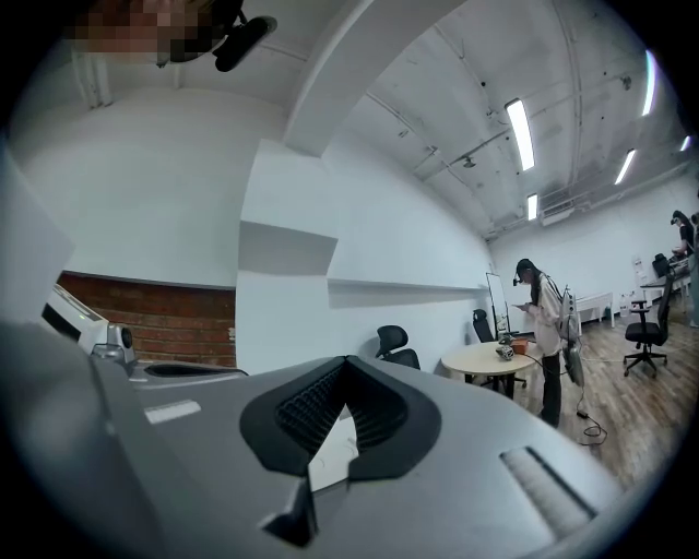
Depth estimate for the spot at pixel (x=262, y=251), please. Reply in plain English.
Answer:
The depth of the spot at pixel (x=262, y=251) is 61.6 centimetres.
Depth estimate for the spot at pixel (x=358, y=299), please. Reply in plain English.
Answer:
The depth of the spot at pixel (x=358, y=299) is 113.7 centimetres.
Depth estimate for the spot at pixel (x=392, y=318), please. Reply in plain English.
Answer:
The depth of the spot at pixel (x=392, y=318) is 127.3 centimetres.
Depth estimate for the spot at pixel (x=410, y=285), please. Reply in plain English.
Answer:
The depth of the spot at pixel (x=410, y=285) is 130.8 centimetres.
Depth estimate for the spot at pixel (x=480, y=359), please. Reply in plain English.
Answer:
The depth of the spot at pixel (x=480, y=359) is 114.2 centimetres.
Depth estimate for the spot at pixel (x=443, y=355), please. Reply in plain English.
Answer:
The depth of the spot at pixel (x=443, y=355) is 153.9 centimetres.
